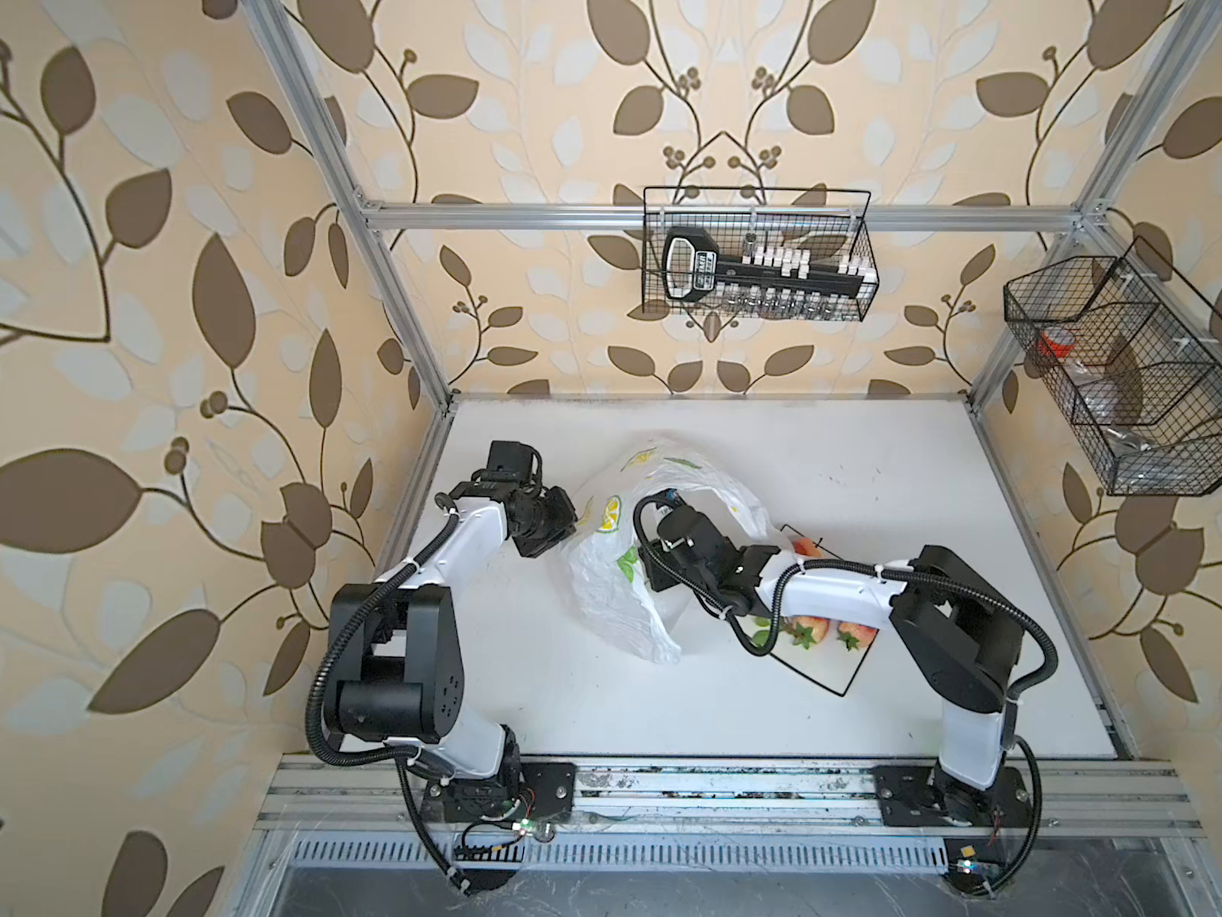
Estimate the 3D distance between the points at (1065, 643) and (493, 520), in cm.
89.2
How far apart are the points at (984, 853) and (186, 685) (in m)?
0.981
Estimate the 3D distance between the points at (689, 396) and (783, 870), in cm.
87.1
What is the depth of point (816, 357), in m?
1.193
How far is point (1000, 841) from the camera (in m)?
0.721
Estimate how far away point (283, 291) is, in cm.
79.0
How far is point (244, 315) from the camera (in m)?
0.727
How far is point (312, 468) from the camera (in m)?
0.854
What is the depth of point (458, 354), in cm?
119.7
